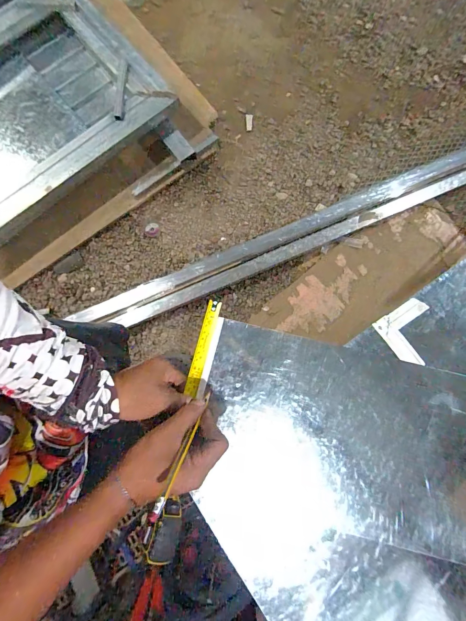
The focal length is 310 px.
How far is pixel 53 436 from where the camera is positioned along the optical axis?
448 millimetres

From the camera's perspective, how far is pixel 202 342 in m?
0.448

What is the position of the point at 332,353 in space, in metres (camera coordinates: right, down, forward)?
(0.141, 0.061, 0.447)

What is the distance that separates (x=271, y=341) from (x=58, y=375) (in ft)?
0.874

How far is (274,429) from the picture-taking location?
428mm

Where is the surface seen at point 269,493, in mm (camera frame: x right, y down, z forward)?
(46, 230, 397)

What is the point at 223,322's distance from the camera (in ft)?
1.485

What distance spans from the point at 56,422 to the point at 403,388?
1.605ft

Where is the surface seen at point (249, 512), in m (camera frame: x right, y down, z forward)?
(0.020, 0.247, 0.385)

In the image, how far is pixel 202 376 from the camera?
443 mm

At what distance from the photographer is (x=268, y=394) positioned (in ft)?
1.434

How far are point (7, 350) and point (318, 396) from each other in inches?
14.44

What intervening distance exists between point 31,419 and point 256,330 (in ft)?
1.069

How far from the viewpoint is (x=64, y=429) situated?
462mm

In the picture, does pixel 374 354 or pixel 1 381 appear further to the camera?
pixel 374 354

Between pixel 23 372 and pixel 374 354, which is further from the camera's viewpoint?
pixel 374 354

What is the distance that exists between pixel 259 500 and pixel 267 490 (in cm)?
1.5

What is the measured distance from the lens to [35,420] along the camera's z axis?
42.5 centimetres

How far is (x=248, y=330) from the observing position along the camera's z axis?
45.3 centimetres

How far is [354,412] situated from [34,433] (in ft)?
1.425

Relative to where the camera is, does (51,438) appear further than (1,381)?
Yes
